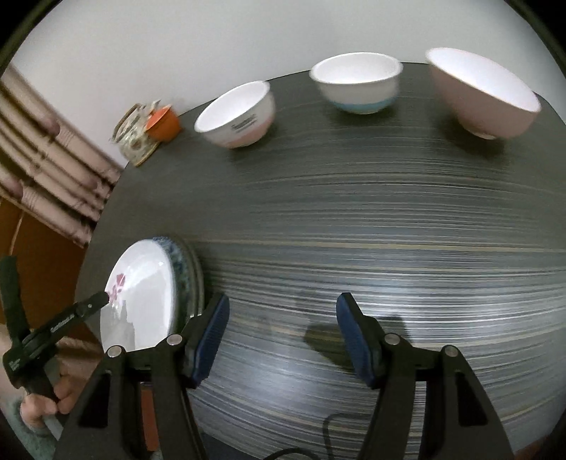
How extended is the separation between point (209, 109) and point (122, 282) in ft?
0.884

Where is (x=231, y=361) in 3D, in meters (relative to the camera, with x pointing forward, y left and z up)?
(0.163, 0.045, -0.103)

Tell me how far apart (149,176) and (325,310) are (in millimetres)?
431

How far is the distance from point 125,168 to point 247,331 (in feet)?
2.083

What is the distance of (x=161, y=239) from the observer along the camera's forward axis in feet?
0.755

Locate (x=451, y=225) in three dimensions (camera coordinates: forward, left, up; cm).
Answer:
(14.0, -13.6, 1.3)

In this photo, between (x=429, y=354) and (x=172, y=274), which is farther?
(x=172, y=274)

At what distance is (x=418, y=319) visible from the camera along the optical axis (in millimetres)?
124

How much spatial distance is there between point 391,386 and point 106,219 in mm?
610

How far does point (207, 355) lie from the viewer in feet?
0.244

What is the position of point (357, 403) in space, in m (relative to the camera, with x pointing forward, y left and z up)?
(0.116, -0.051, -0.114)

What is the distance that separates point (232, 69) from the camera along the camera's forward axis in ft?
1.149

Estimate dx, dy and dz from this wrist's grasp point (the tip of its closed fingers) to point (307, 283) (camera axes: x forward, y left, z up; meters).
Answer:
(0.040, -0.016, 0.003)

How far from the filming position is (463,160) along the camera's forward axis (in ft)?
0.504

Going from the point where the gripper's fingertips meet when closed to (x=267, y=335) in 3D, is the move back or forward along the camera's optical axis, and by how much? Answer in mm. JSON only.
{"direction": "forward", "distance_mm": 33}

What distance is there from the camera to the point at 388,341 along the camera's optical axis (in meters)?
0.071

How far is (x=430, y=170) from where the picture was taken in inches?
6.50

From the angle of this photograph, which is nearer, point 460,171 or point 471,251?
point 471,251

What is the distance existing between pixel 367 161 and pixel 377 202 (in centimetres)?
5.0

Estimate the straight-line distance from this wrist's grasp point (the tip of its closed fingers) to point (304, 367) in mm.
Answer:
58

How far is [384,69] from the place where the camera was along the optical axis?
0.635 ft

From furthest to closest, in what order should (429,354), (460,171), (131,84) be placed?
1. (131,84)
2. (460,171)
3. (429,354)

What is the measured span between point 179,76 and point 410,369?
614 mm

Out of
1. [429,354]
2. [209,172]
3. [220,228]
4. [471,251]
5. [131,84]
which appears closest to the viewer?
[429,354]

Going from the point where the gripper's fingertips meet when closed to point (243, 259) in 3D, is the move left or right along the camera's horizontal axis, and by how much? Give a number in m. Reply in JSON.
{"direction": "left", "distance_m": 0.040}

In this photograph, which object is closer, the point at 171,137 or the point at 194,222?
the point at 194,222

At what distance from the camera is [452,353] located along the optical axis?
57 mm
